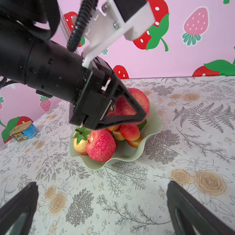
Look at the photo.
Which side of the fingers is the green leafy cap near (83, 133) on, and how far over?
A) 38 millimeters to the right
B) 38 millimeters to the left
B
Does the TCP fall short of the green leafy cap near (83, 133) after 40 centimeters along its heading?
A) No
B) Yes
A
